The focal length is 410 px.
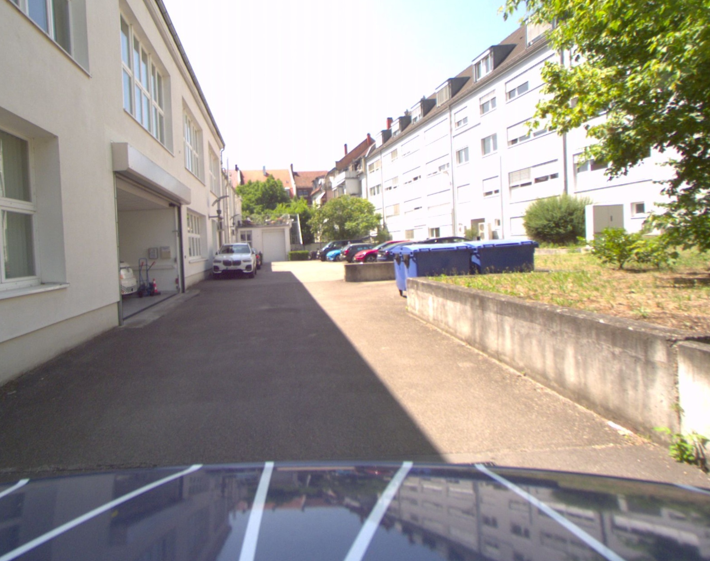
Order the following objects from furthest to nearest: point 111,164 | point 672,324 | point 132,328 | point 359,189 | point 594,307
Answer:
point 359,189 → point 132,328 → point 111,164 → point 594,307 → point 672,324

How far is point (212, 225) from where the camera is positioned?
20.6 meters

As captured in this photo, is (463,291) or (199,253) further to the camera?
(199,253)

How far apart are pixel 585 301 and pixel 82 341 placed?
7.38m

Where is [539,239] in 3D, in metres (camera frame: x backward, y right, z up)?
(-21.51, 8.29, 1.99)

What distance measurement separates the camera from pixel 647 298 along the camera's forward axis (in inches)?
238

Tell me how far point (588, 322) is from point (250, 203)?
68.0m

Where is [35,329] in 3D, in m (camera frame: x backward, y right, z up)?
(-4.73, -4.27, -0.67)

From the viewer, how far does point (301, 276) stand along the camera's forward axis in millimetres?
20641

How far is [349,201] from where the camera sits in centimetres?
5061

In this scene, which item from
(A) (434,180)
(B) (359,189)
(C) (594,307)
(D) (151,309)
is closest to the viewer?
(C) (594,307)

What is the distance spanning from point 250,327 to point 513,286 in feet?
16.1

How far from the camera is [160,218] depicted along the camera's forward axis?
13248mm

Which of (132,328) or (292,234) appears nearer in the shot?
(132,328)

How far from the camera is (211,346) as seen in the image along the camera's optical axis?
663 cm

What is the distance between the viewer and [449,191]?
3783 cm

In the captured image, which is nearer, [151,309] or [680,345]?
[680,345]

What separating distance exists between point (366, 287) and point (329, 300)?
288 cm

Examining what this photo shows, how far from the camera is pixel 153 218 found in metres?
13.2

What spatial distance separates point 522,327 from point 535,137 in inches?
113

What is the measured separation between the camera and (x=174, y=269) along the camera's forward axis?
44.2 ft

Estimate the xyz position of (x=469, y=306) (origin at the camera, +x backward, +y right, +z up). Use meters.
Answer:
(-5.95, 1.42, -0.32)

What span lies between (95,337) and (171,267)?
733cm
